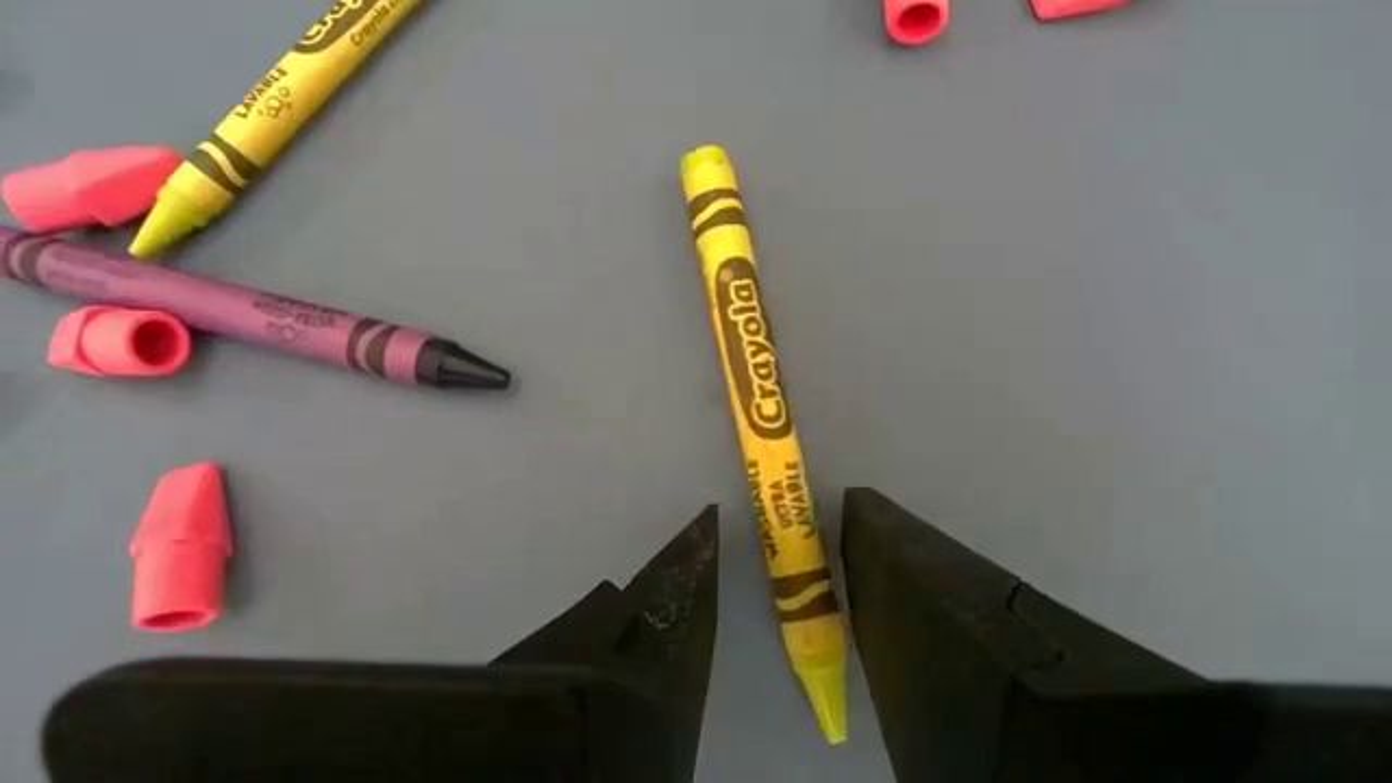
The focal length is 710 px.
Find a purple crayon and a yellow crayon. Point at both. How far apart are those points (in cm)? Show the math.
Purple crayon: pixel (307, 329), depth ≈ 11.0 cm
Yellow crayon: pixel (805, 597), depth ≈ 9.9 cm
Difference in the image plane ≈ 8.6 cm
Depth difference = 11.0 − 9.9 = 1.1 cm
Distance = √(difference in the image plane² + depth difference²) = √(8.6² + 1.1²) = 8.7 cm
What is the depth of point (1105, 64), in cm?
12.1
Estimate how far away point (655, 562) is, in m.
0.079
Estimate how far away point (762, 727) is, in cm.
10.3
